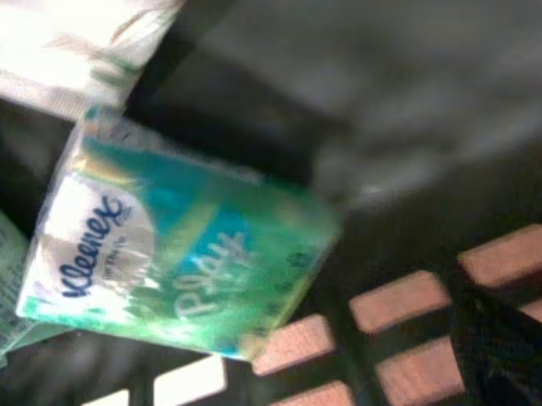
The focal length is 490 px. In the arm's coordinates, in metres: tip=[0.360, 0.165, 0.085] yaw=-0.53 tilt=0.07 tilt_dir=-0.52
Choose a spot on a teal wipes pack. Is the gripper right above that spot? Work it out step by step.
Teal wipes pack: at (183, 244)
Where the gripper would land: (214, 227)
Error right in the image ≈ -0.008 m
Error up in the image ≈ -0.004 m
Image right, in the arm's axes = (cos(yaw), sin(yaw)) = (cos(-0.53), sin(-0.53)) = (0.863, -0.506)
Image up, in the arm's axes = (-sin(yaw), cos(yaw)) = (0.506, 0.863)
Move = error right · image right + error up · image up = -0.008 · (0.863, -0.506) + (-0.004) · (0.506, 0.863) = (-0.009, 0.001) m
New position = tip + move = (0.360, 0.165) + (-0.009, 0.001) = (0.351, 0.166) m
Length of the move = √((-0.009)² + 0.001²) = 0.009 m
Lined up (within 0.02 m)? 0.009 < 0.02, so yes
